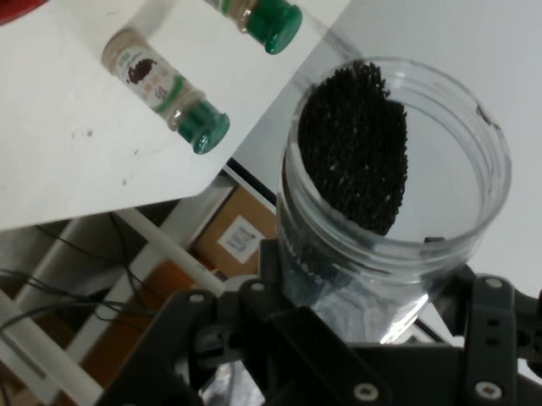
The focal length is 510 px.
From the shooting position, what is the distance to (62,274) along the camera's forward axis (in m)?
1.403

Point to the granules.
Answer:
(356, 144)

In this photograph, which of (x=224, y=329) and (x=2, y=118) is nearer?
(x=224, y=329)

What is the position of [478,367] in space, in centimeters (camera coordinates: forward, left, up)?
(10.3, -4.1, -3.3)

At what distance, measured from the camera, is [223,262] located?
1.341 meters

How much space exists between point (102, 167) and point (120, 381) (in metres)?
0.425

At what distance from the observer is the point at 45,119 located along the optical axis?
38.1cm

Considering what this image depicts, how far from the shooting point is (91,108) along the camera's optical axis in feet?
1.373

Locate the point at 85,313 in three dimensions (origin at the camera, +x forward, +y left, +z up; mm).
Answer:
(1649, 593, -355)

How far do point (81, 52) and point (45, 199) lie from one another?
15.5cm

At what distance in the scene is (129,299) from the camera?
127.1cm

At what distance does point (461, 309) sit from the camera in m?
0.157

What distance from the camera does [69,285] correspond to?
4.833 feet

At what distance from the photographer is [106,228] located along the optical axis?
1.333 metres

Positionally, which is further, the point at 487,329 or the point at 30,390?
the point at 30,390

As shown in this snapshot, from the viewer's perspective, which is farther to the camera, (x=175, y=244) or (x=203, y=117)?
(x=175, y=244)

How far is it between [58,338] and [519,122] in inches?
56.88

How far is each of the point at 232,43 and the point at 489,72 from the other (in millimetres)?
447
